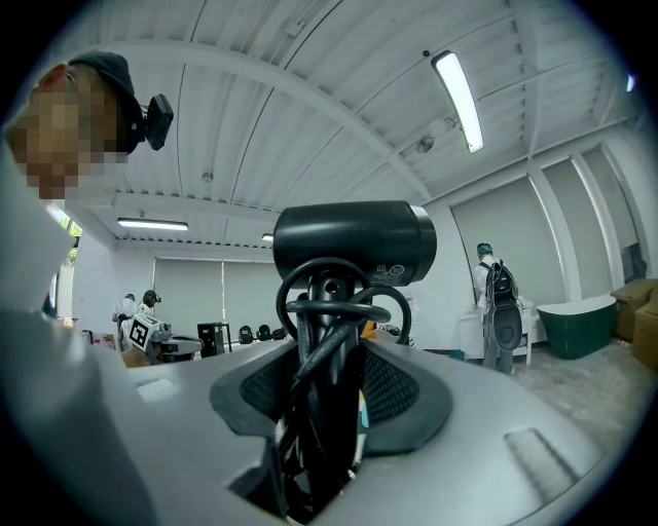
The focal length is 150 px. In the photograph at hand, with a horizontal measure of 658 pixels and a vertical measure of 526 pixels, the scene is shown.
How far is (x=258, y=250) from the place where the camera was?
176.60 inches

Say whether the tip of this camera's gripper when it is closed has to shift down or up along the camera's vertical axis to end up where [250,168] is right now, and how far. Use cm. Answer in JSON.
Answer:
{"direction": "up", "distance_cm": 122.8}

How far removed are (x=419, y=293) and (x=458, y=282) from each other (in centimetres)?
73.0

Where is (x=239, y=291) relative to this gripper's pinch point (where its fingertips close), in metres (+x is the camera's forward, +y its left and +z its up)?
(3.896, 2.492, -0.760)

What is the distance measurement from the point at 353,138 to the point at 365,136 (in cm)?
24.9

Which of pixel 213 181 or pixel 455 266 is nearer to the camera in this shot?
pixel 213 181

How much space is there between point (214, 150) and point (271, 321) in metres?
4.314

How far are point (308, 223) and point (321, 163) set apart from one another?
2058 millimetres

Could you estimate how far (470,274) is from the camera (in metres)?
2.022

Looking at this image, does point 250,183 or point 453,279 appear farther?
point 453,279

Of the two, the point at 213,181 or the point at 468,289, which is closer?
the point at 213,181

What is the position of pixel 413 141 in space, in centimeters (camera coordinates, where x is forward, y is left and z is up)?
(131.2, -95.5, 134.2)

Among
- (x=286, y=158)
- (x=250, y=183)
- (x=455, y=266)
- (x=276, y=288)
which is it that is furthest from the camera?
(x=276, y=288)

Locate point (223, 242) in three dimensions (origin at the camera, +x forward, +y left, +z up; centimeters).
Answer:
(369.4, 278.7, 53.0)

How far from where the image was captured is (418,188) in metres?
2.109

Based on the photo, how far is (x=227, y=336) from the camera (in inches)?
100.34

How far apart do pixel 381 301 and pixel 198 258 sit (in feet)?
15.709

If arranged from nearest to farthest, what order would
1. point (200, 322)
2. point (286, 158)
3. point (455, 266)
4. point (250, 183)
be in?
point (286, 158)
point (250, 183)
point (455, 266)
point (200, 322)

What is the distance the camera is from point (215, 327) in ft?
8.456

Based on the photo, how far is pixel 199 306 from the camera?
10.740 ft

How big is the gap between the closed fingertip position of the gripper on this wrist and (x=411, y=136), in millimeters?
2230

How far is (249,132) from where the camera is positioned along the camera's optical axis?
117.0cm

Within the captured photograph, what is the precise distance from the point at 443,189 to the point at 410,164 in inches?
35.95

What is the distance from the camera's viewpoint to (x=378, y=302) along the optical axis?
3.358m

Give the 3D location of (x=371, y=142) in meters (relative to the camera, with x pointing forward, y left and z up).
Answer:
(1.305, -0.451, 1.225)

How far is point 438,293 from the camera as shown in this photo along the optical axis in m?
2.412

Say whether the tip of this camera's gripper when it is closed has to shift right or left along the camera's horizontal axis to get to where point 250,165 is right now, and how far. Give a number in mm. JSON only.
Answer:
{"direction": "left", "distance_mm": 934}
